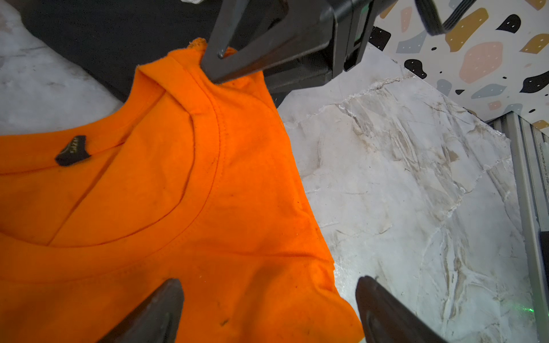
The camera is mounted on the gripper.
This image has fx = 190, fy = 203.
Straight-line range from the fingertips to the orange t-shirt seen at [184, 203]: 7.3 cm.
